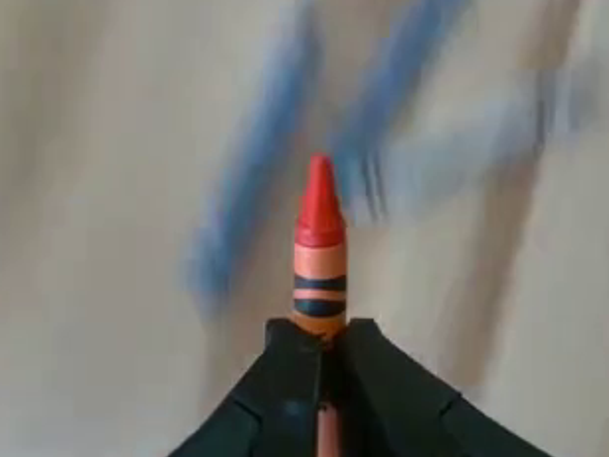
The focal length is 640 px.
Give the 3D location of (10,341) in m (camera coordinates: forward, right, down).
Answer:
(0.177, -0.084, 0.032)

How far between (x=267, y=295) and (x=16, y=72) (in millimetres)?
97

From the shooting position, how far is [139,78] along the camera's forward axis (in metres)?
0.186

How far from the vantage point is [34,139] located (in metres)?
0.179

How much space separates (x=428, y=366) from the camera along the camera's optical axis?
0.200m

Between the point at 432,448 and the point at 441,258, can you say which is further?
the point at 441,258

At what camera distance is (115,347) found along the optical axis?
182 millimetres

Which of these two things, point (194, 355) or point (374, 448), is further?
point (194, 355)

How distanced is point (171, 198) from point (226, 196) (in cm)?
1.6

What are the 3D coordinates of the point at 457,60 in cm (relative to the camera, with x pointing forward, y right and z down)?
(20.4, 4.7, -5.3)

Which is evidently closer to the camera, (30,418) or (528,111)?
(30,418)

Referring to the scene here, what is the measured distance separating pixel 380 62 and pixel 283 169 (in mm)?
45

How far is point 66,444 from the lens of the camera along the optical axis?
17.9 cm

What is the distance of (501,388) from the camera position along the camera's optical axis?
20.5 cm

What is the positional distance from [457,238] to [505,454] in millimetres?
144

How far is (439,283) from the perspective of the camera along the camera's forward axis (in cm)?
20.1

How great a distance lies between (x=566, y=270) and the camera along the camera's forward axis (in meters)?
0.210
